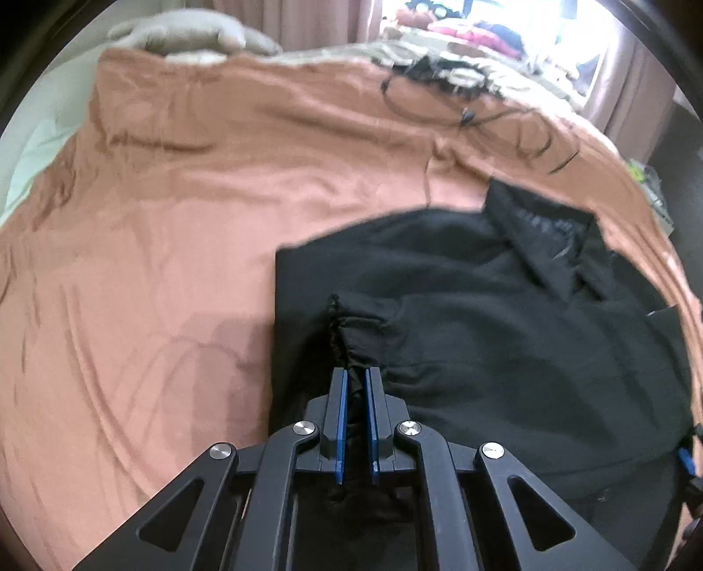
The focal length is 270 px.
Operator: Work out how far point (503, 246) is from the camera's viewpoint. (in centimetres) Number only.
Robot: 20.7
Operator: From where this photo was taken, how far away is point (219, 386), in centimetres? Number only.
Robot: 15.3
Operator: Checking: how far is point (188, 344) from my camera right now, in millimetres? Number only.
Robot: 165
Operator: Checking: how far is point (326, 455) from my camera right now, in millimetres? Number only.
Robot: 70
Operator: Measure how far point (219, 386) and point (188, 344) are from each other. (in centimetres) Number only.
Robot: 4.2
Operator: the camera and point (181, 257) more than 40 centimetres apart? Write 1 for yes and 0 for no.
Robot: 0
